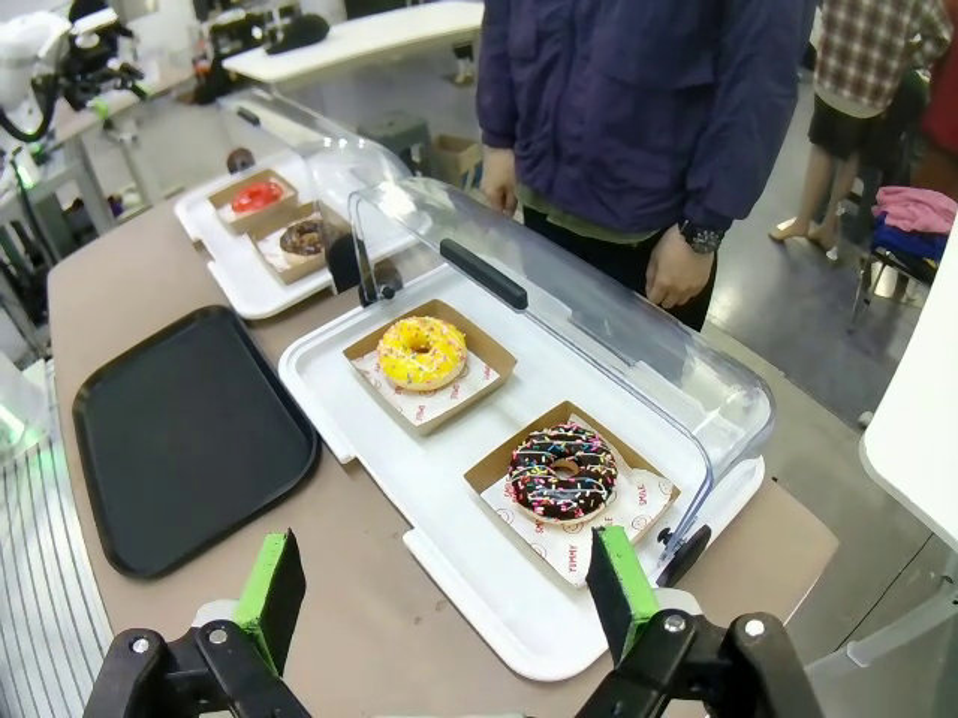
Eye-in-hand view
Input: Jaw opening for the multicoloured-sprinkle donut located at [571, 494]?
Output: 9.3 centimetres
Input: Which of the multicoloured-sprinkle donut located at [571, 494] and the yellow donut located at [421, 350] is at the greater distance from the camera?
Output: the yellow donut
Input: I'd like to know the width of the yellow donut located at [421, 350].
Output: 9.4 centimetres
